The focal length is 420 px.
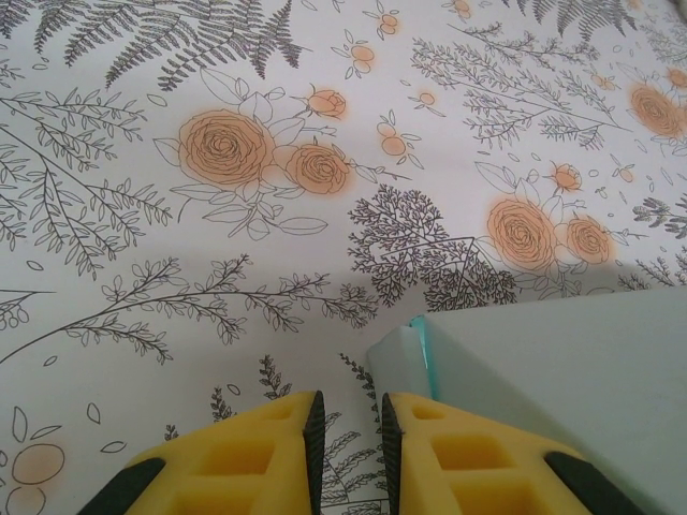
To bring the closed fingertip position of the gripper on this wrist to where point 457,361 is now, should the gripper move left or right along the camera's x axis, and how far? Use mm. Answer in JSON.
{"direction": "right", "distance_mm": 31}

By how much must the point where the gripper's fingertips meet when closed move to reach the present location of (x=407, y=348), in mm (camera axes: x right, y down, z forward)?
(17, -6, 40)

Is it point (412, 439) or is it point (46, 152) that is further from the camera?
point (46, 152)

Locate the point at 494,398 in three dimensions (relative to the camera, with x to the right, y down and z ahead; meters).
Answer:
(0.039, 0.037, 0.111)

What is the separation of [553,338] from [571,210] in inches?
4.71

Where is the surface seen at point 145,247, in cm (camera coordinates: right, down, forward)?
(-7.5, -0.4, 15.5)

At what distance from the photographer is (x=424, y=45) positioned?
245 mm

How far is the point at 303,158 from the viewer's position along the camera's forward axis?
190 mm

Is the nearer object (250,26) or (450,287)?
(450,287)

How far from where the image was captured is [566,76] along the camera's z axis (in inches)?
10.76

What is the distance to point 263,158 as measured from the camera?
184mm

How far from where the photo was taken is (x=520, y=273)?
7.85 inches

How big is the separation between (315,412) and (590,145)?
25.2 centimetres

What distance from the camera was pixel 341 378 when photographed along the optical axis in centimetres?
15.7

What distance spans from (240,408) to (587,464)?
4.39 inches

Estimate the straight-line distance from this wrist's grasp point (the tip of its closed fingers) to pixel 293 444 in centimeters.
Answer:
2.9

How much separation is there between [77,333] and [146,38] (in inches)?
5.43

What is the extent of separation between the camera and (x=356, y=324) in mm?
166

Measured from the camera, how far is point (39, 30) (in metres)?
0.178

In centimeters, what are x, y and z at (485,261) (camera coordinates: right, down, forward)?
(6.5, 0.1, 19.6)

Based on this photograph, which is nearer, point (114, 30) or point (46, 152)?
point (46, 152)

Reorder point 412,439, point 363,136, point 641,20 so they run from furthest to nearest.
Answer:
1. point 641,20
2. point 363,136
3. point 412,439

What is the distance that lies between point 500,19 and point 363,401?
0.264m

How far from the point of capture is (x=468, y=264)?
193 millimetres

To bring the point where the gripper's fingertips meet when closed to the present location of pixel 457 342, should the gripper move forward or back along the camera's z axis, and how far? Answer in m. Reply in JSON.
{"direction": "forward", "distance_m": 0.033}

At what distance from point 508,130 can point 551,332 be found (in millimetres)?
141

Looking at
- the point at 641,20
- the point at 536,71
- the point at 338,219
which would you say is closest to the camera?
the point at 338,219
